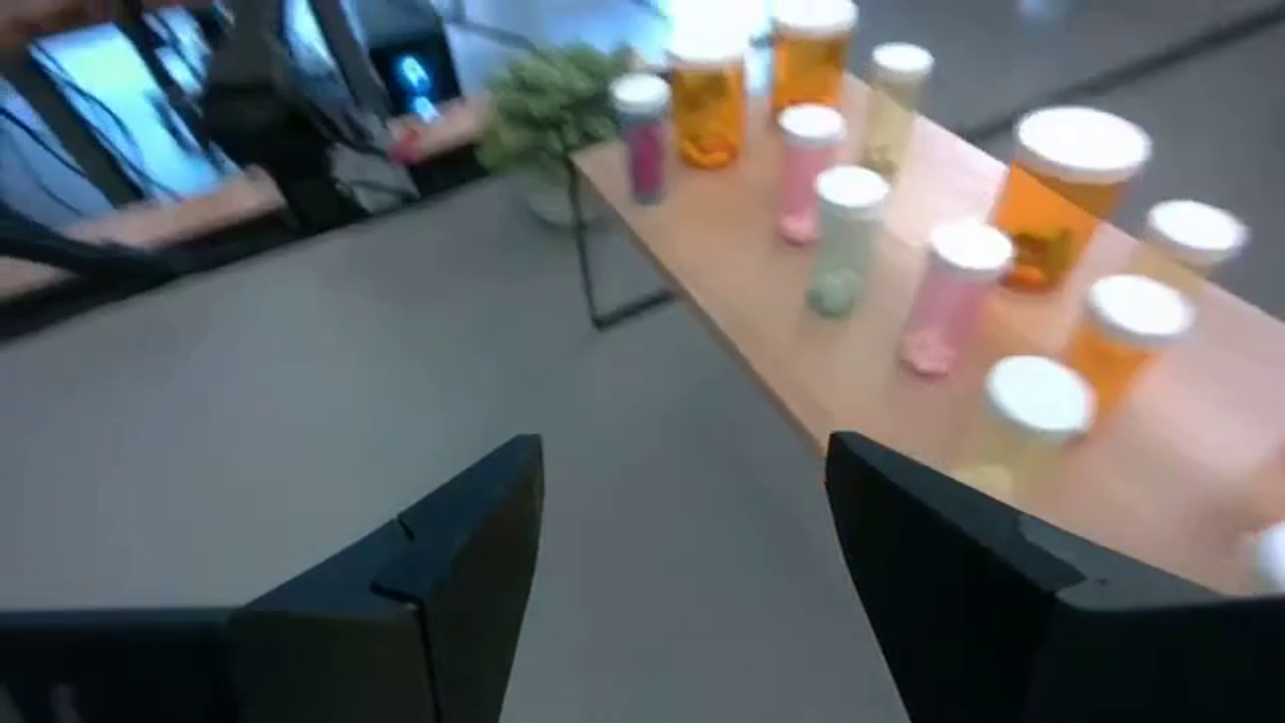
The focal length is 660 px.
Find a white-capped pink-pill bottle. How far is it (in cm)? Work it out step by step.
Location: (970, 248)
Opposite edges: (920, 283), (981, 313)
Size in pixels = √((981 − 920)² + (313 − 283)²) = 68 px
True size ≈ 2.4 cm
Distance from the camera = focal length × true size / size in pixels = 660 × 2.4 / 68 = 23.3 cm
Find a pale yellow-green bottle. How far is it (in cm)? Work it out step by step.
Location: (904, 61)
Opposite edges: (868, 101), (914, 116)
Size in pixels = √((914 − 868)² + (116 − 101)²) = 48 px
True size ≈ 2.4 cm
Distance from the camera = focal length × true size / size in pixels = 660 × 2.4 / 48 = 33.0 cm
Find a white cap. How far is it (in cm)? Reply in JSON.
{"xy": [1081, 147], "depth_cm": 24.2}
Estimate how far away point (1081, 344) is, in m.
0.213
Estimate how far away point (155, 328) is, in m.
0.545
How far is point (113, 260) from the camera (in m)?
0.531
